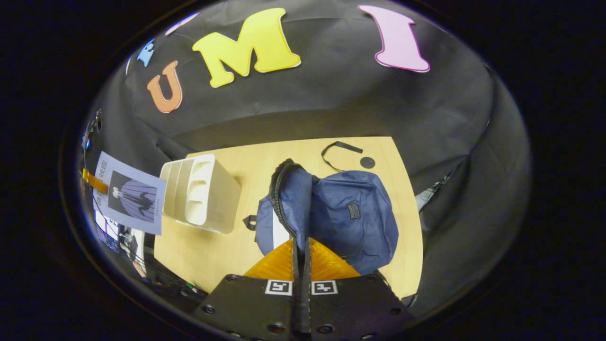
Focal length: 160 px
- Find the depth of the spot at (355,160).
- 52.3 centimeters.
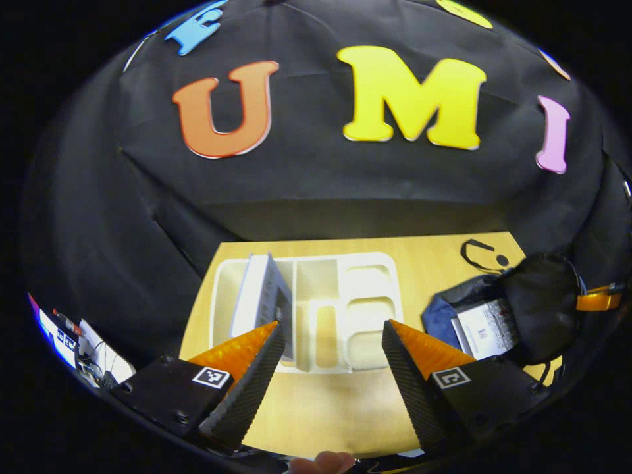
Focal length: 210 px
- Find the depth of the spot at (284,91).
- 35.7 centimeters.
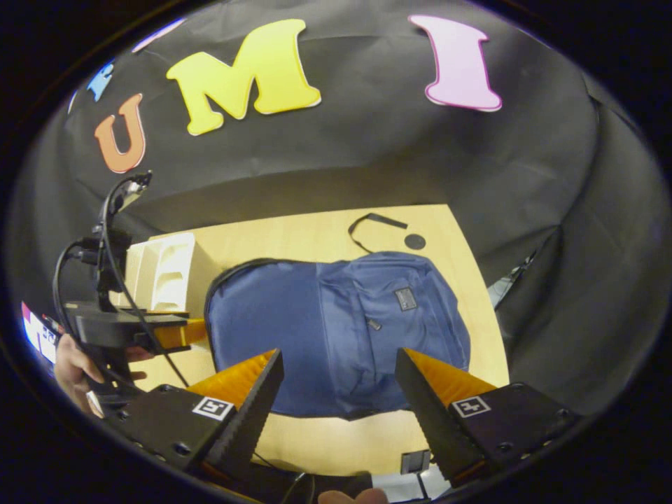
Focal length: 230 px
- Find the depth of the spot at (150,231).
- 66.3 centimeters.
